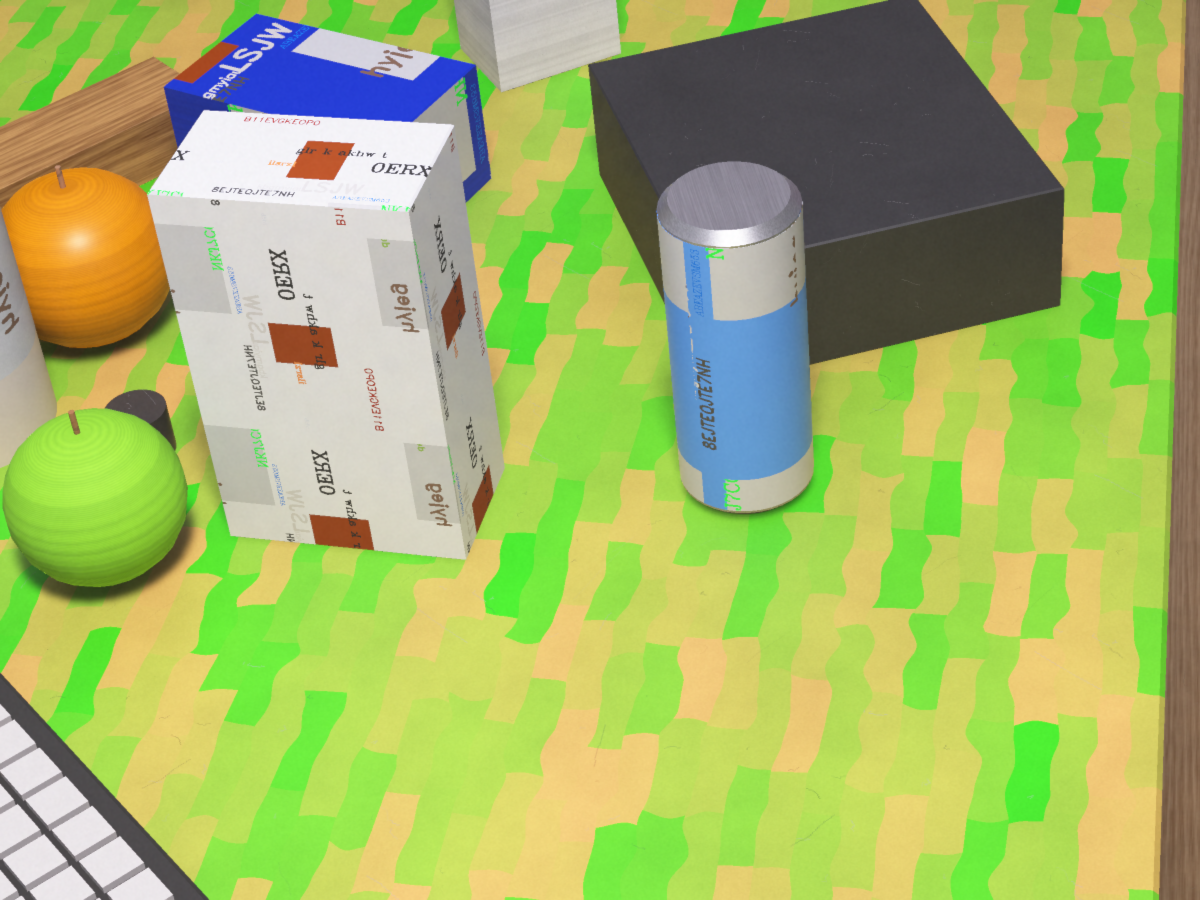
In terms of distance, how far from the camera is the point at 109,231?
1.044 m

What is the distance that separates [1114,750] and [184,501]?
1.190 ft

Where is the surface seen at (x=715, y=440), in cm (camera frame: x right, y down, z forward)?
(4.4, -0.4, 93.8)

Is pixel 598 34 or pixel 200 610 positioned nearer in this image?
pixel 200 610

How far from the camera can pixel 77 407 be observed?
3.463 feet

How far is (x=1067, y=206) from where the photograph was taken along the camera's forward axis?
1105 mm

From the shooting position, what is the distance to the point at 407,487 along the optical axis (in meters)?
0.939

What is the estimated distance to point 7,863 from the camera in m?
0.833

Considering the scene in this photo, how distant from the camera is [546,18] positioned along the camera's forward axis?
3.974 ft

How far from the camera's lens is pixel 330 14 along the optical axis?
1.302 m

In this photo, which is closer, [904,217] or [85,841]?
[85,841]

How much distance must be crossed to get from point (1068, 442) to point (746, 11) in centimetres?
37.8

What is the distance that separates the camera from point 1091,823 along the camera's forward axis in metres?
0.827

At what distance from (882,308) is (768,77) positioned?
136mm

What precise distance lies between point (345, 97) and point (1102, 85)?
1.188 ft

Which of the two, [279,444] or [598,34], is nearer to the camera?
[279,444]

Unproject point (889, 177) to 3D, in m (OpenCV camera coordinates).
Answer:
(0.121, -0.113, 1.027)

